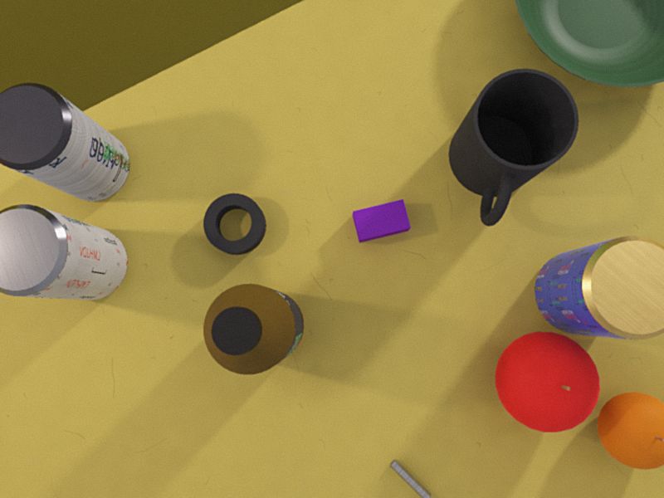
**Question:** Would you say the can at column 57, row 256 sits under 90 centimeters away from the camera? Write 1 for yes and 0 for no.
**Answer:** 1

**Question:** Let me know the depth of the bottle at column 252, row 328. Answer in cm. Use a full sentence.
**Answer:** Along the camera's viewing axis, the bottle at column 252, row 328 is 35.2 centimeters out.

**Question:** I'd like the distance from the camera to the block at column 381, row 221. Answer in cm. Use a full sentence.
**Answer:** The block at column 381, row 221 lies at roughly 50.0 centimeters from the camera.

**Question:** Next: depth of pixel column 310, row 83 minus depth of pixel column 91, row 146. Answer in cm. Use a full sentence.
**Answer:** Pixel column 310, row 83 is more remote from the camera than pixel column 91, row 146 by 9.0 centimeters.

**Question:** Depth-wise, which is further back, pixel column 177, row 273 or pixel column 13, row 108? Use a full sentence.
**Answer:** Ranking pixel column 177, row 273 and pixel column 13, row 108 by depth, the farther comes out as pixel column 177, row 273.

